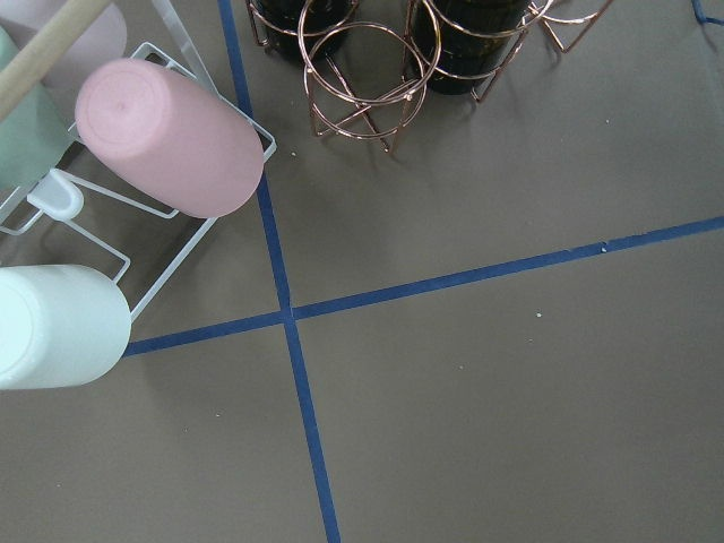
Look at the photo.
[request] Estimate the camera's range to point x=480, y=63. No need to be exact.
[reply] About 36 centimeters
[request] I want to know how far point x=149, y=217 is from point x=348, y=507. No need to be exact.
[reply] About 27 centimeters
[request] distance from camera to point x=149, y=217? No need to be exact.
[reply] About 40 centimeters
[request] Compute the depth of point x=348, y=507 in camera coordinates. No need to be exact.
[reply] About 40 centimeters
[request] depth check: point x=325, y=48 beyond point x=450, y=23?
[reply] Yes
[request] How far off is point x=627, y=322 from whoever took this picture? No need to be exact.
[reply] About 42 centimeters
[request] Give me the range from the camera to point x=572, y=36. No need to be exact.
[reply] About 44 centimeters
